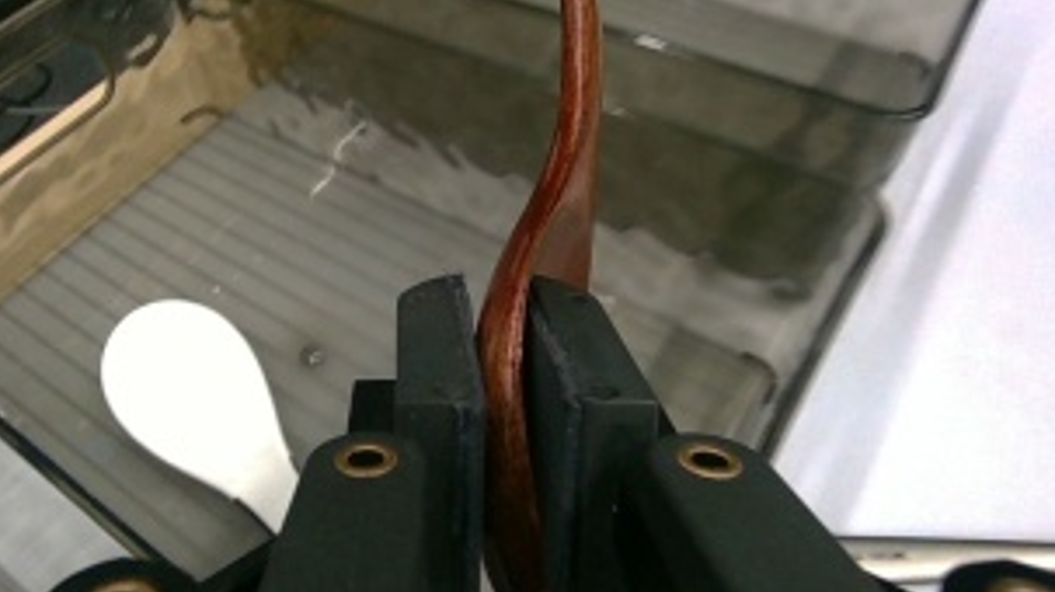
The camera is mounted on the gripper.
A ruler laid along the white spoon near (189,395) would read about 6.6 centimetres.
To fit around the white spoon near (189,395), the fingers should spread 4.1 centimetres.
Of the white spoon near (189,395) and the wooden spoon near (562,203), the one nearer the lens is the wooden spoon.
